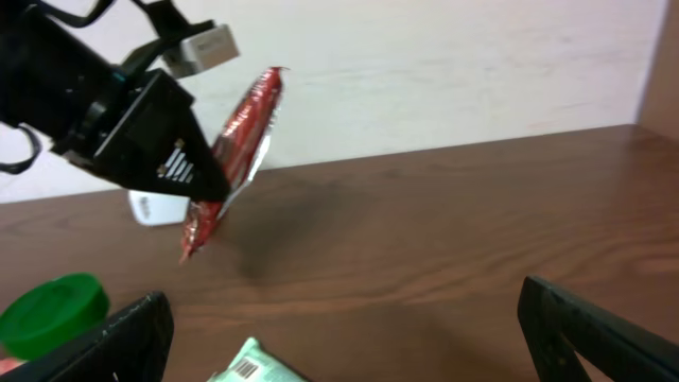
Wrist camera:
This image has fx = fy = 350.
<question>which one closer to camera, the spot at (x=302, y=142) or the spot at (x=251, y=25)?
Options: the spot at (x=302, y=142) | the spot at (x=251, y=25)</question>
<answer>the spot at (x=251, y=25)</answer>
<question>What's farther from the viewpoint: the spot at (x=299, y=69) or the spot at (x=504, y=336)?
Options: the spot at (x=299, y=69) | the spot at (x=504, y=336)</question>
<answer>the spot at (x=299, y=69)</answer>
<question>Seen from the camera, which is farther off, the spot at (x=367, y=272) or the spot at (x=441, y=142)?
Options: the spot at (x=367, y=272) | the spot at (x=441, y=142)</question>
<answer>the spot at (x=441, y=142)</answer>
